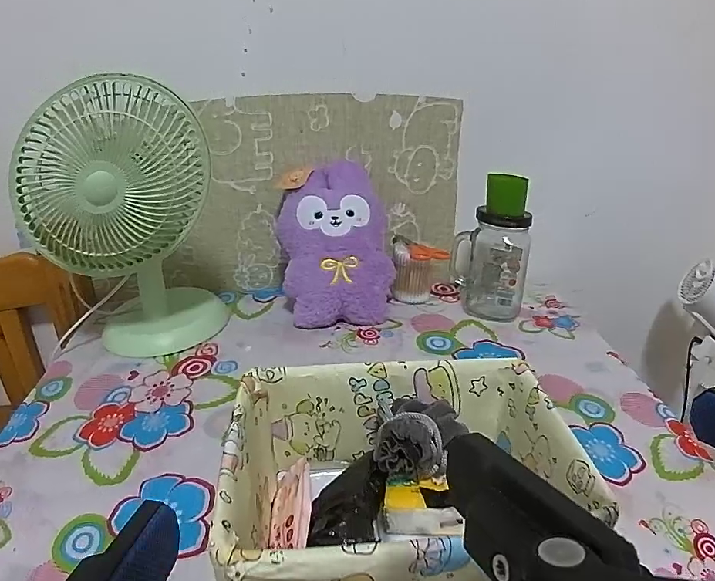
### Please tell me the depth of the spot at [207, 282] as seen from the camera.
69.7 centimetres.

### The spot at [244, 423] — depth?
26.5 centimetres.

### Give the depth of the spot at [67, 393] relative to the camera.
44.7 centimetres.

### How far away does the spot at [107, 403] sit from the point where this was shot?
43.3 centimetres.

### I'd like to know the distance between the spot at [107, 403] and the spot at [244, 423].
25.8 centimetres.

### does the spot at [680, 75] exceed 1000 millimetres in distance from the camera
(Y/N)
N.

